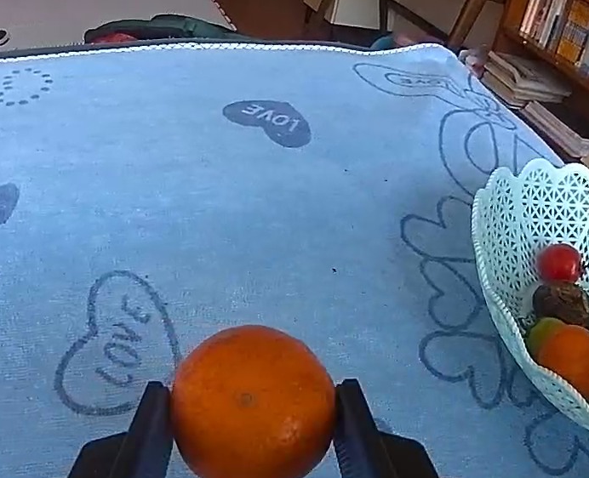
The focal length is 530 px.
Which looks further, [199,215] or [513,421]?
[199,215]

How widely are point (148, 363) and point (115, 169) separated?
14.6cm

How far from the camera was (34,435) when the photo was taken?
18.3cm

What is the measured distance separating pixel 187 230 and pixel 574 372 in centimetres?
21.6

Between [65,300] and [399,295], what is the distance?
17.7 cm

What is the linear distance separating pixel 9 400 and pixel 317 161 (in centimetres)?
25.4

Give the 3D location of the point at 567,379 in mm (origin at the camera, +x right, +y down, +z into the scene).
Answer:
(125, 62, 209)

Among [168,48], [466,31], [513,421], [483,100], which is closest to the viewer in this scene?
[513,421]

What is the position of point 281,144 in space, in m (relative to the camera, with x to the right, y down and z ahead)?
(-0.009, -0.069, 0.376)

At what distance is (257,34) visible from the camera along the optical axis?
2.767m

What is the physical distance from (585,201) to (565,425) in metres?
0.168

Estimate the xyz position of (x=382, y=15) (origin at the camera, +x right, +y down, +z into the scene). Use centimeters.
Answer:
(52.1, -128.1, 279.6)

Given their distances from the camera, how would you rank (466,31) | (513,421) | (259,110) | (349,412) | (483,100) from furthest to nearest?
(466,31)
(483,100)
(259,110)
(513,421)
(349,412)

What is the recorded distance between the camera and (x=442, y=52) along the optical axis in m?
0.598

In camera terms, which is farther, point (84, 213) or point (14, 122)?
point (14, 122)

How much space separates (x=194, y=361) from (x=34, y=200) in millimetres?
220

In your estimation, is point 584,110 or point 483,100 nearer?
point 483,100

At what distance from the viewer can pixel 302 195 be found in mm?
337

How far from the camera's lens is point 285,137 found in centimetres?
38.3

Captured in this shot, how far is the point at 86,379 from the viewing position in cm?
20.9

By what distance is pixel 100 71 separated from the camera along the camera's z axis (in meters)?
0.423

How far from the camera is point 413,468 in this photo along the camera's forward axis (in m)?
0.083

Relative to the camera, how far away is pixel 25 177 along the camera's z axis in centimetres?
29.4
